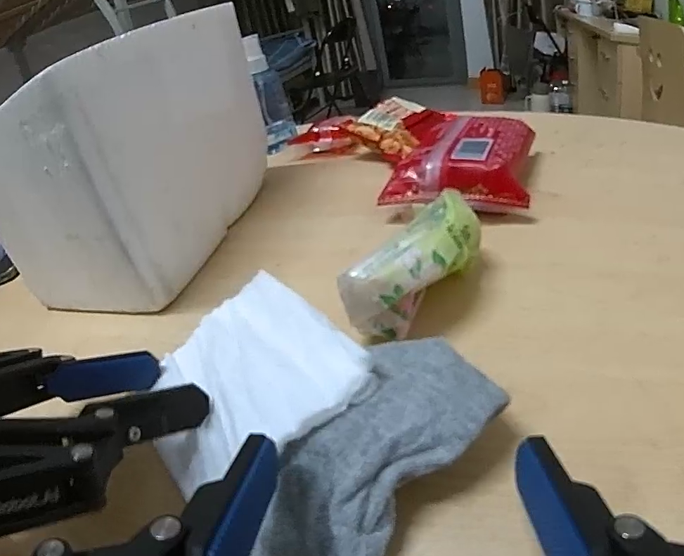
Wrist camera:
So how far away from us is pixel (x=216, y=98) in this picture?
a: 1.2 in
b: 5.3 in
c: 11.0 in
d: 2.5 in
c
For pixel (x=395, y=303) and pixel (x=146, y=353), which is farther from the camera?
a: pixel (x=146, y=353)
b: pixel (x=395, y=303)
a
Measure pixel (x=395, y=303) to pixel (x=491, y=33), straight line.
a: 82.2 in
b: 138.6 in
b
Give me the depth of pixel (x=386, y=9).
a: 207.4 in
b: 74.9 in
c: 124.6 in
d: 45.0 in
c
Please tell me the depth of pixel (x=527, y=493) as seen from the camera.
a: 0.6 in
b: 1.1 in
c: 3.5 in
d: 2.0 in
c
